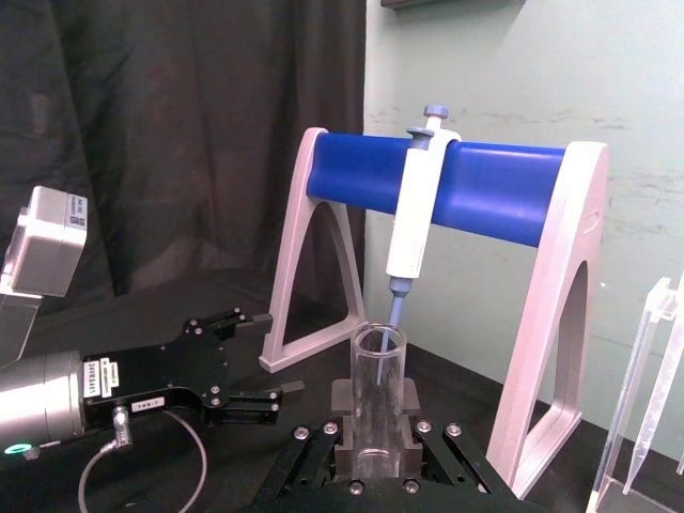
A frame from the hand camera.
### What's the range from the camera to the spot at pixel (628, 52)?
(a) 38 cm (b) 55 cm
b

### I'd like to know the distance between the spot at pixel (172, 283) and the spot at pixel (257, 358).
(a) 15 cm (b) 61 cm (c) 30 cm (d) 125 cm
c

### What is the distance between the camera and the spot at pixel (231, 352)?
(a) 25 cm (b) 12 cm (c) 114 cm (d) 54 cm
d

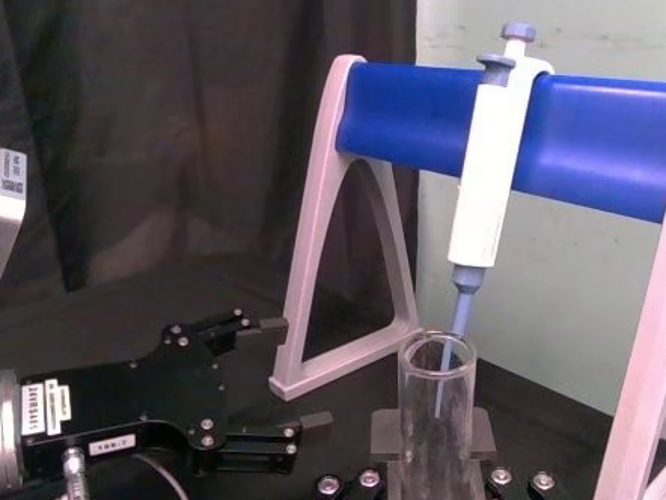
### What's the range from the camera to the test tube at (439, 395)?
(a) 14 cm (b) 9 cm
a

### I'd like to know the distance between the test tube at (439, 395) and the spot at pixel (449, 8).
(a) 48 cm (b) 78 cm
b

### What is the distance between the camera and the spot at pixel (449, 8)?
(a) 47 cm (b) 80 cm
b

